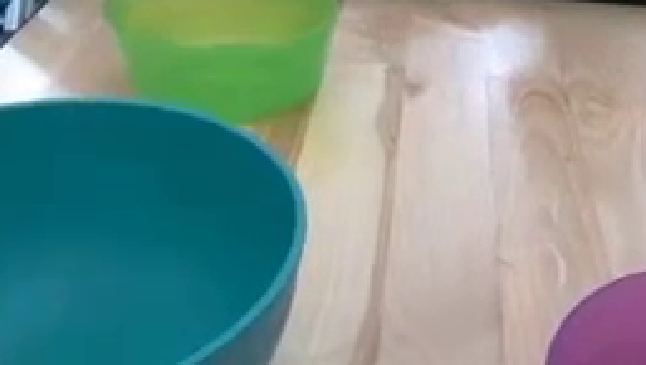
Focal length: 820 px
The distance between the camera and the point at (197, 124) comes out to 28.0 centimetres.
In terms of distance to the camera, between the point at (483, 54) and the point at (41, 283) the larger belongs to the point at (483, 54).
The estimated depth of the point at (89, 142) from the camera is 29.4 centimetres.
